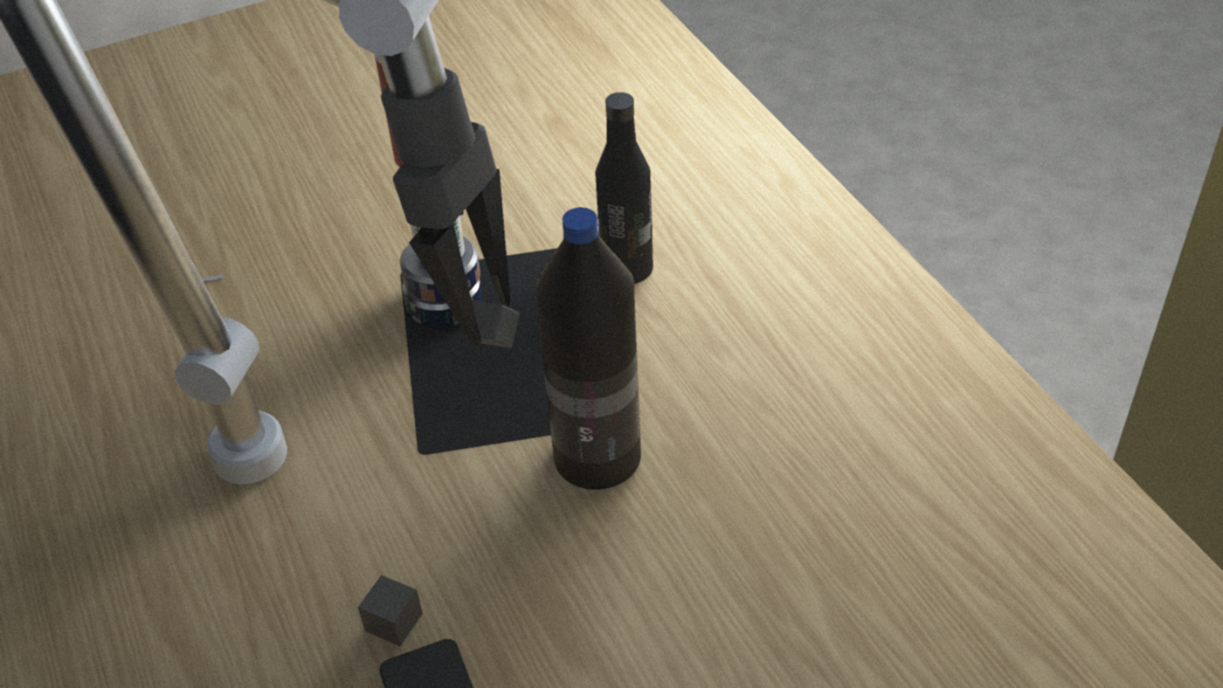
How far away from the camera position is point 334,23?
78.80 inches

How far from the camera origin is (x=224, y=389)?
1.31 m

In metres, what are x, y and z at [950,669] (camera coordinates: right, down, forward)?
(0.295, 0.284, 1.234)

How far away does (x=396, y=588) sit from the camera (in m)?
1.27

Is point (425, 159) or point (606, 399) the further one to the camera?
point (606, 399)

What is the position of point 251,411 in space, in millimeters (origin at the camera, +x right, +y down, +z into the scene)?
(-350, 66, 1375)

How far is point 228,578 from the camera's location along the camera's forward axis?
1.33 metres

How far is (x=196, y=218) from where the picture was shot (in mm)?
1709

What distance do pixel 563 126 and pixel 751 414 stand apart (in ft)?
1.77

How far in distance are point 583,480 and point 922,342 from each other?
1.330ft

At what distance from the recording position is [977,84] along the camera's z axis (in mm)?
3435

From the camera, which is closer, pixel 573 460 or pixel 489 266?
pixel 489 266

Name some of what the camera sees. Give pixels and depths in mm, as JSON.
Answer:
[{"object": "bottle", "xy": [625, 190], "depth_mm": 1498}, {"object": "block", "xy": [495, 323], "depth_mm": 1180}]

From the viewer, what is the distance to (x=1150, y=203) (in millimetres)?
3099

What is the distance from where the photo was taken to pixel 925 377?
4.847 feet

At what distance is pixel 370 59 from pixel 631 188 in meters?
0.60

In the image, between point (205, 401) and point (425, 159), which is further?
point (205, 401)

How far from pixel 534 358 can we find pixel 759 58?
2.20 metres
